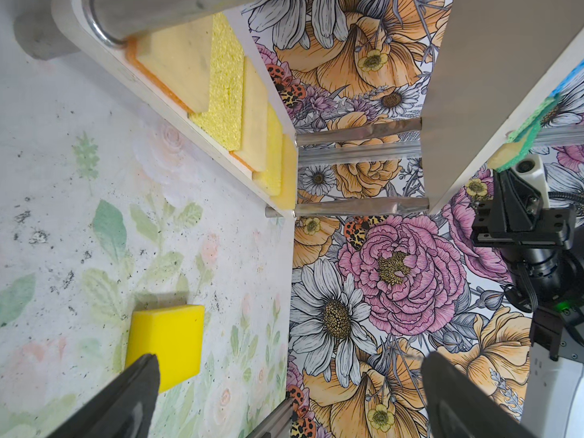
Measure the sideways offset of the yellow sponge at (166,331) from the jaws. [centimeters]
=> left: 12 cm
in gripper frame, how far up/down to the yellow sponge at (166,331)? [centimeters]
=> down: 13 cm
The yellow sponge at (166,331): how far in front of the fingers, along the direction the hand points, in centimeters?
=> 13 cm
